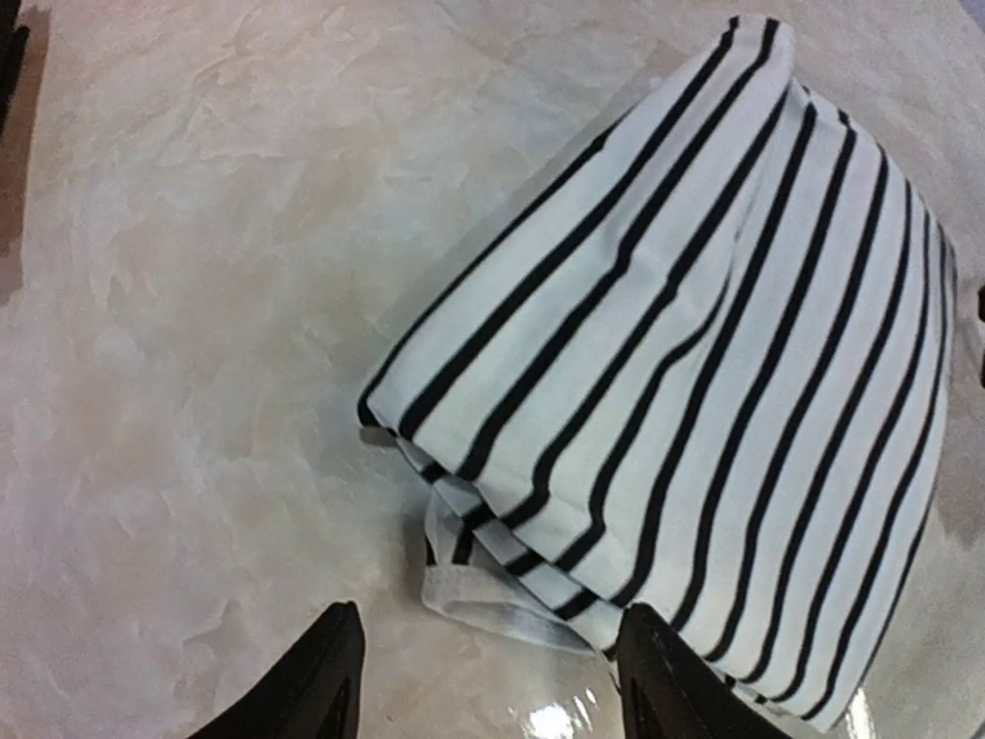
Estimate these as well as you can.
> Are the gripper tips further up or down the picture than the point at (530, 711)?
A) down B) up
B)
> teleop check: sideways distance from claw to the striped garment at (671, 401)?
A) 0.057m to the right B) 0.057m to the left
A)
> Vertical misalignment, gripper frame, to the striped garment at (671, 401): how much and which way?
0.010m up
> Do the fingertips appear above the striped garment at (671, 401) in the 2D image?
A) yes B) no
B)
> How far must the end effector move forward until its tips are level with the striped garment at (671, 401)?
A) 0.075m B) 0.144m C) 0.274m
A)
